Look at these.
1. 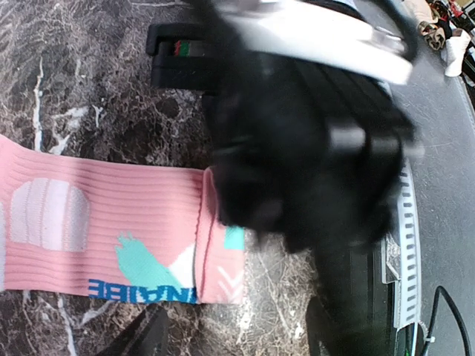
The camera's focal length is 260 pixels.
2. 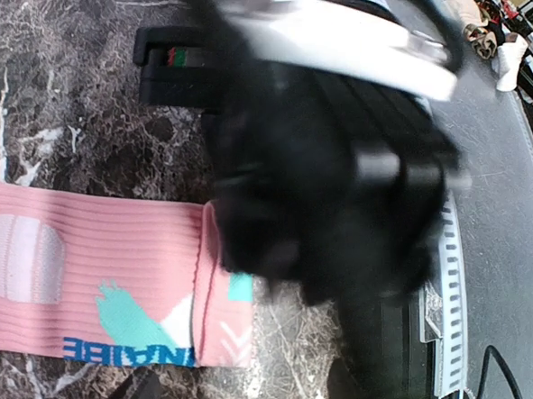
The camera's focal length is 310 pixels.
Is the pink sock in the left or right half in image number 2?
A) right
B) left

B

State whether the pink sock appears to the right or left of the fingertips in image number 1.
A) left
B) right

A

